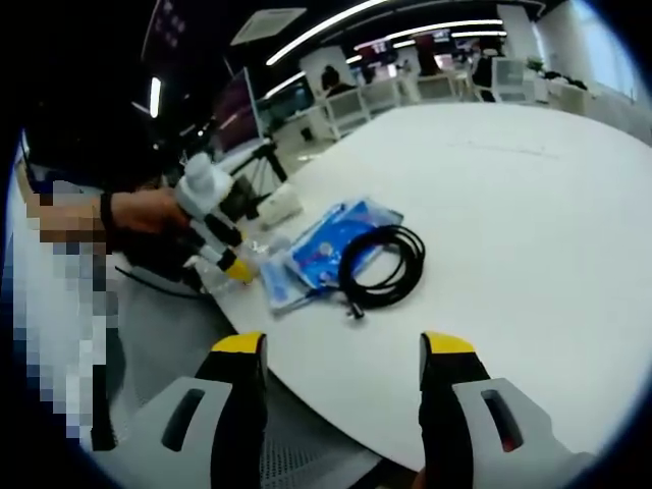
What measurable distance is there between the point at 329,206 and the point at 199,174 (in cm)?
25.6

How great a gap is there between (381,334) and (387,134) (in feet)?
2.127

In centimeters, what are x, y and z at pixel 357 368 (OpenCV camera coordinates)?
(2.0, 12.1, 17.7)

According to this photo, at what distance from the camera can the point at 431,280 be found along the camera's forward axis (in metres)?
0.217

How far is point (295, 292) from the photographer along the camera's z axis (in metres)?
0.267

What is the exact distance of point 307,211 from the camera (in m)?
0.441

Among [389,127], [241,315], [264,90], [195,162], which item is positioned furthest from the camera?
[264,90]

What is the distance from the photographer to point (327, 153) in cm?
72.0

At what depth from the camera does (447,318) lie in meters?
0.177

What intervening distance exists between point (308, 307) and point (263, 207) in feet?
0.818

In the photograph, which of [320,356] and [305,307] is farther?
[305,307]

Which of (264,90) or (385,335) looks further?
(264,90)

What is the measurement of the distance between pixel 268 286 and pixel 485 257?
275mm

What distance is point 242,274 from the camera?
30.4 centimetres

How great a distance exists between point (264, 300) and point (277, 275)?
42 mm

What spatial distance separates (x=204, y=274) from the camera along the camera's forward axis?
423 millimetres

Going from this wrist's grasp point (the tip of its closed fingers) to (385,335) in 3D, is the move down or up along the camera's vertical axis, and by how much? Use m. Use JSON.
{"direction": "down", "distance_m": 0.039}

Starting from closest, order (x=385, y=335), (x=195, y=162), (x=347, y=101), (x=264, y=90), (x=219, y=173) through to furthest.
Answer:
1. (x=385, y=335)
2. (x=195, y=162)
3. (x=219, y=173)
4. (x=347, y=101)
5. (x=264, y=90)

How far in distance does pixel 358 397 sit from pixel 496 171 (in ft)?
1.351

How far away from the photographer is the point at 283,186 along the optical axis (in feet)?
1.392

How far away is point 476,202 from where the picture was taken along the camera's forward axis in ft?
0.894

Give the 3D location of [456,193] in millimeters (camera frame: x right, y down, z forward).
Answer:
(196, -75, 304)

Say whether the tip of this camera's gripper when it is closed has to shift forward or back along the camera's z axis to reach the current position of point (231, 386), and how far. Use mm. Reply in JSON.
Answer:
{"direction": "back", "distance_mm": 70}

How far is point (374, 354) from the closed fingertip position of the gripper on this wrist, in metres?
0.080

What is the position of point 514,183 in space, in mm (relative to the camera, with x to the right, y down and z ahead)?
(302, -94, 261)

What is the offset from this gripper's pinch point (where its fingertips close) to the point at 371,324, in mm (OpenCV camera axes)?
(25, 32, 80)
